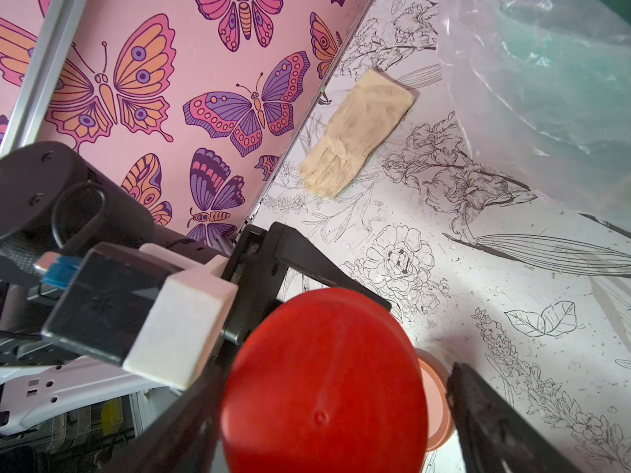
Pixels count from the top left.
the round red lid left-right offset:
Left 0.4 centimetres.
